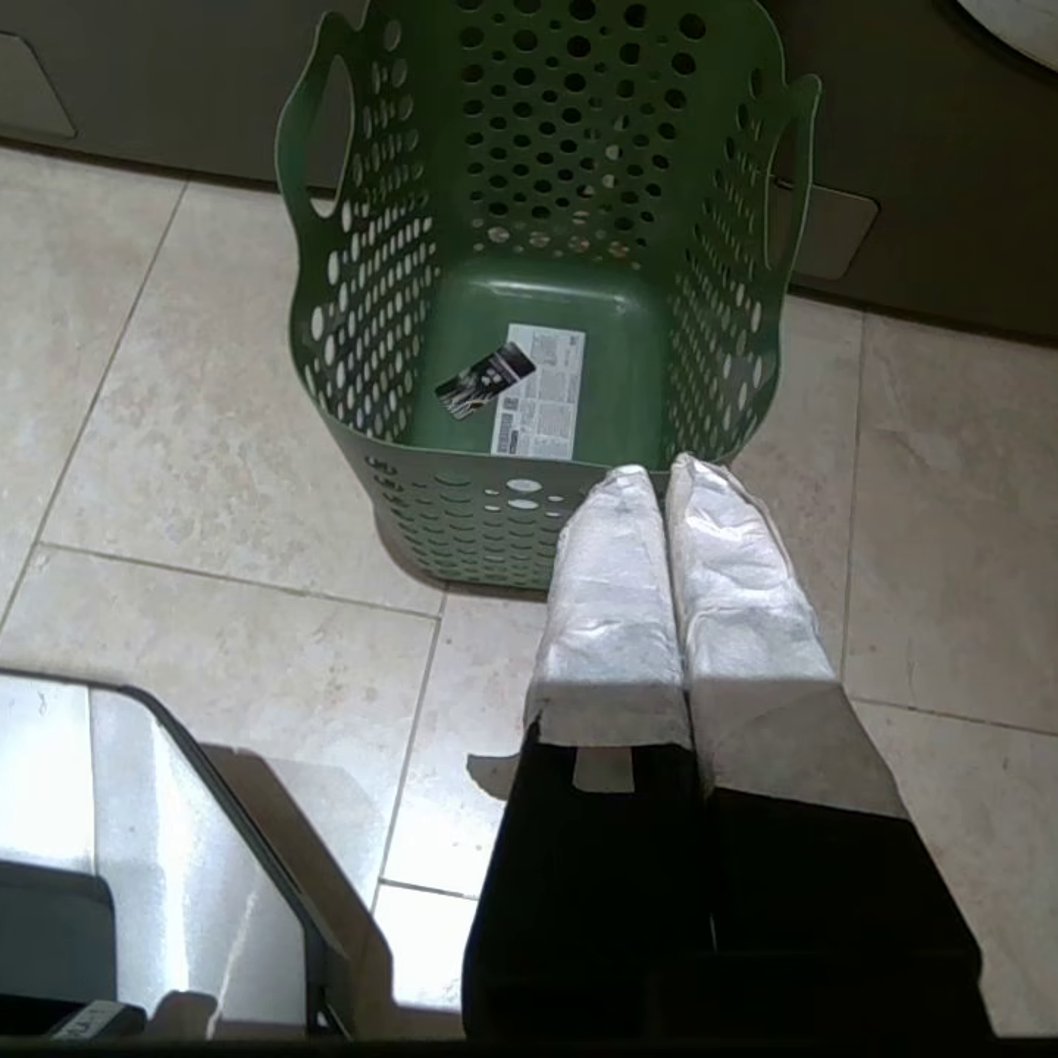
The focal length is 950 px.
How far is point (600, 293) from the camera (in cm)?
90.9
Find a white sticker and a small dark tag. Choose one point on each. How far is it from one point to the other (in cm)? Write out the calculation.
White sticker: pixel (540, 390), depth ~ 88.0 cm
Small dark tag: pixel (484, 378), depth ~ 87.7 cm
Offset across the image ~ 5.2 cm
Depth offset = 88.0 - 87.7 = 0.3 cm
Straight-line distance = sqrt(offset across the image**2 + depth offset**2) = sqrt(5.2**2 + 0.3**2) = 5.2 cm
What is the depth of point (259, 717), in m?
0.746
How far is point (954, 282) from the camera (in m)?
0.877
